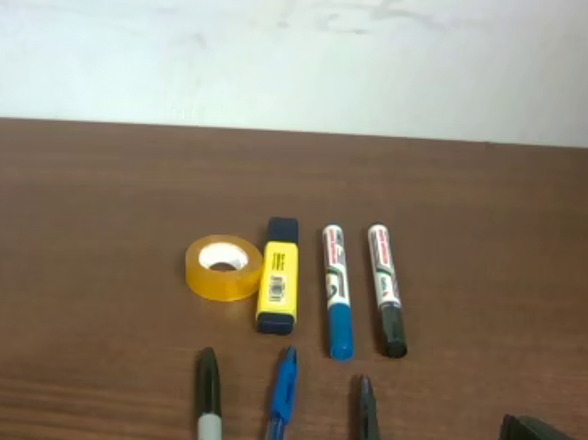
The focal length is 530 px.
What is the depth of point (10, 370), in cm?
31.4
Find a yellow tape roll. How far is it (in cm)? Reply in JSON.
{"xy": [223, 287], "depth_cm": 36.7}
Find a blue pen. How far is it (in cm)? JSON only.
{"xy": [339, 312], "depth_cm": 34.5}
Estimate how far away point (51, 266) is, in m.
0.398
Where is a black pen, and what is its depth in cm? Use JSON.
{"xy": [368, 401], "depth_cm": 29.5}
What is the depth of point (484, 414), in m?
0.299
